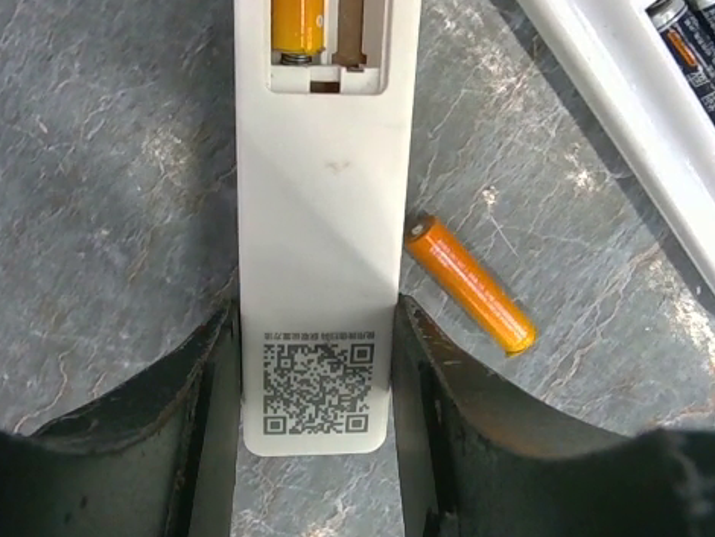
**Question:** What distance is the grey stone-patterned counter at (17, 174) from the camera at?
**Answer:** about 133 millimetres

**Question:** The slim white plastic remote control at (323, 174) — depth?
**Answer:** about 121 millimetres

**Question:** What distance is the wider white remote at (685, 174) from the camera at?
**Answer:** about 133 millimetres

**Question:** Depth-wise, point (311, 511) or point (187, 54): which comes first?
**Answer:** point (187, 54)

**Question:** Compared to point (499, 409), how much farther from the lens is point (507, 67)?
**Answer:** about 52 millimetres

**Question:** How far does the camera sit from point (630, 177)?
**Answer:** about 151 millimetres

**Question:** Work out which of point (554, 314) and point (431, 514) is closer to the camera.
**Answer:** point (431, 514)

